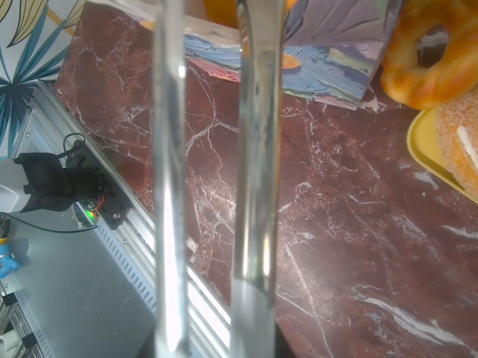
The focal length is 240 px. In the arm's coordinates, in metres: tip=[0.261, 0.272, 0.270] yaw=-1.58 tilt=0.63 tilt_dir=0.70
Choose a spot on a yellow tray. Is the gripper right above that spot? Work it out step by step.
Yellow tray: pixel (421, 151)
Going straight down, the gripper lands at: (298, 212)
Error right in the picture ≈ 0.127 m
Error up in the picture ≈ 0.071 m
Picture right, in the arm's axes = (cos(yaw), sin(yaw)) = (cos(-1.58), sin(-1.58)) = (-0.009, -1.000)
Picture up, in the arm's axes = (-sin(yaw), cos(yaw)) = (1.000, -0.009)
Move = error right * picture right + error up * picture up = 0.127 * (-0.009, -1.000) + 0.071 * (1.000, -0.009) = (0.070, -0.128) m
New position = tip + move = (0.261, 0.272) + (0.070, -0.128) = (0.331, 0.144) m
Distance to move = sqrt(0.070^2 + (-0.128)^2) = 0.146 m
Lined up (within 0.02 m)? 0.146 >= 0.02, so no
